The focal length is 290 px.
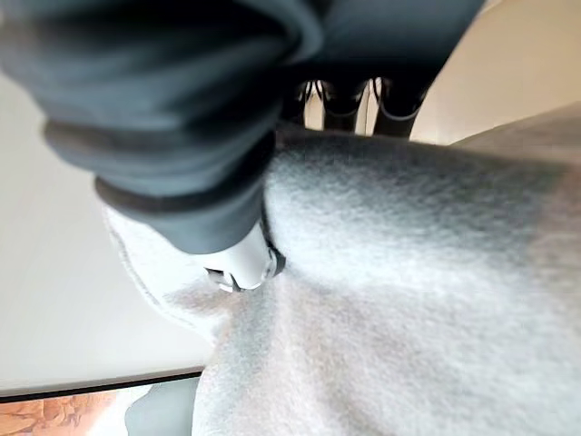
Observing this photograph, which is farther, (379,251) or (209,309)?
(209,309)

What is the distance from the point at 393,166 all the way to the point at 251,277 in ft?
0.20

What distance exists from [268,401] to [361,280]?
0.230 feet

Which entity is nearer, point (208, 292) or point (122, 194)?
point (122, 194)

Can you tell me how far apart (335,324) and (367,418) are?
31mm

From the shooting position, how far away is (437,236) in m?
0.08

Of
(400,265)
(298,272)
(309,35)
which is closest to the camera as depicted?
(309,35)

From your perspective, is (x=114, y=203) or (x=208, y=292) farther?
(x=208, y=292)

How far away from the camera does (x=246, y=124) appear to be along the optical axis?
63mm

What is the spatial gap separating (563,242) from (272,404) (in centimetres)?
11.2

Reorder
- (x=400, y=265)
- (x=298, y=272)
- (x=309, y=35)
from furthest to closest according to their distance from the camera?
(x=298, y=272) > (x=400, y=265) > (x=309, y=35)

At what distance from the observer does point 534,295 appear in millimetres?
69

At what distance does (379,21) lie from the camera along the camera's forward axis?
61 mm

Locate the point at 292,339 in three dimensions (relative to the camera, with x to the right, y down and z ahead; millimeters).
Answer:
(6, 44, 118)

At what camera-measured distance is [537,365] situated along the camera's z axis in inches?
2.72

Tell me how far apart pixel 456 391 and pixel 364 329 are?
0.03 metres

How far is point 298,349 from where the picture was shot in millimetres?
116

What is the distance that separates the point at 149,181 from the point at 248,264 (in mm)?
47

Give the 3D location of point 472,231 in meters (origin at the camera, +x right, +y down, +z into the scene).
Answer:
(0.049, 0.000, 0.073)

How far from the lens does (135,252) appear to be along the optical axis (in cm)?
11.4

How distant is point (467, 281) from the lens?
76mm

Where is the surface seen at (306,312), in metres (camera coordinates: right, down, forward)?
(0.012, 0.032, 0.114)

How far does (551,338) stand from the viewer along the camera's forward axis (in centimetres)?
6.7
